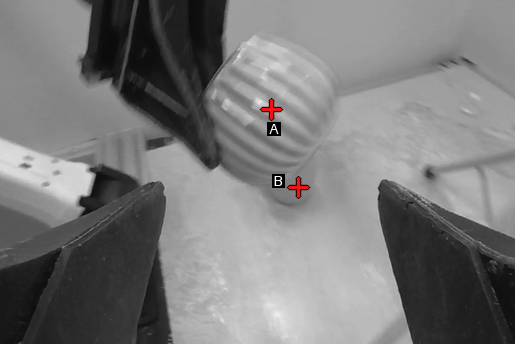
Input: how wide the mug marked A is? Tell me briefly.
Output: 76 millimetres or so.
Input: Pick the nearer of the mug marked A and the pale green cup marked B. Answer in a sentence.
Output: Pretty sure it's the mug.
